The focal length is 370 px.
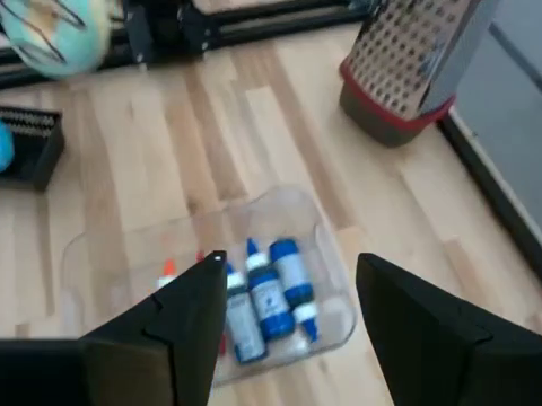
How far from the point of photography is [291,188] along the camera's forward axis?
51.5cm

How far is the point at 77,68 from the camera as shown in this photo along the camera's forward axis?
0.283 metres

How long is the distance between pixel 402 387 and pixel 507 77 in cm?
256.2

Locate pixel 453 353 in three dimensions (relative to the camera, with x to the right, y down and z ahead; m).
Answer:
(0.030, 0.025, 0.061)

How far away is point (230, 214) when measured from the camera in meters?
0.491

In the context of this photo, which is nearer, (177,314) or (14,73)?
(177,314)

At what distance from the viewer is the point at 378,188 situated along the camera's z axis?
20.82 inches

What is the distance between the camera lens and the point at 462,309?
7.0 cm

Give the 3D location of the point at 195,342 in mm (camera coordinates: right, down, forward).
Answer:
(-15, 28, 73)

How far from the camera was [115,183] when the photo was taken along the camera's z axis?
1.649 feet

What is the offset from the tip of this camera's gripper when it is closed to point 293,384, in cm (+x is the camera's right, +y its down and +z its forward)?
(1.7, 18.2, 29.4)

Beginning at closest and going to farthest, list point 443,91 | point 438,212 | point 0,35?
point 443,91, point 438,212, point 0,35

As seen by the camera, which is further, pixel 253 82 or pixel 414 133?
pixel 253 82

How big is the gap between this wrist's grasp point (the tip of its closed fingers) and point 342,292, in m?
0.345

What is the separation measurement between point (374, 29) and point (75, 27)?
1.100 feet

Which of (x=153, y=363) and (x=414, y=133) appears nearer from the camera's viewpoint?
(x=153, y=363)

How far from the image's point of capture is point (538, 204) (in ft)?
5.691

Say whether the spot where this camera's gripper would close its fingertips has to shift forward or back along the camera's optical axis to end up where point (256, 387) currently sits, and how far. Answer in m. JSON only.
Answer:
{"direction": "forward", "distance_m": 0.290}

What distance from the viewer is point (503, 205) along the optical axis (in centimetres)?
51.8

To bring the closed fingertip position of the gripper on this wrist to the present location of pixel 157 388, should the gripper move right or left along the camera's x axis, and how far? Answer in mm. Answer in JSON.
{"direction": "left", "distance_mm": 24}

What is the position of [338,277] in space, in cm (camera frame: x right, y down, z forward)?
(7.8, 8.8, 42.9)

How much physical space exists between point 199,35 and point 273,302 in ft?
1.500

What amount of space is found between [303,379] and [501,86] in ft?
7.474

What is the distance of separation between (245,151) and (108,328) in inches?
19.30

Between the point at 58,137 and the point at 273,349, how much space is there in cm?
39.9

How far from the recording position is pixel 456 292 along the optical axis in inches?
18.33

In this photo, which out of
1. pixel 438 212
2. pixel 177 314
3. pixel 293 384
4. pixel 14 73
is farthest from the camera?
pixel 14 73
